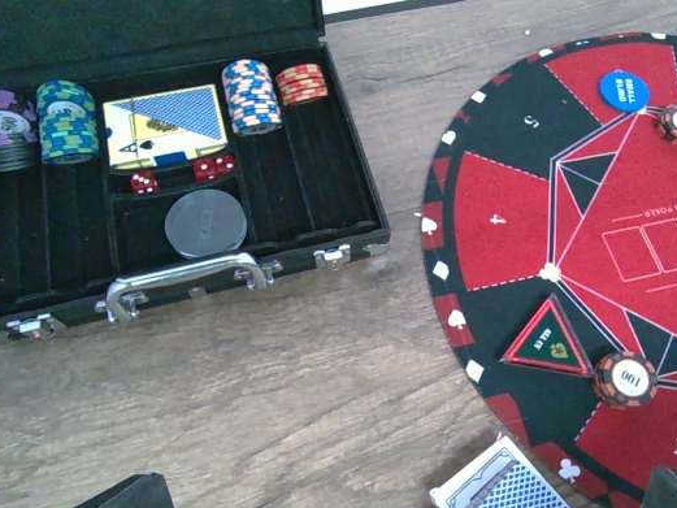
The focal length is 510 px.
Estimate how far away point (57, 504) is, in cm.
32.4
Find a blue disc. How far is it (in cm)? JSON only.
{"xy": [624, 90], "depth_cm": 48.5}
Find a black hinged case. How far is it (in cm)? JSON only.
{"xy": [78, 250], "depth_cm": 38.1}
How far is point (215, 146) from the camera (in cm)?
40.8
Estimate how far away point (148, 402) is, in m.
0.353
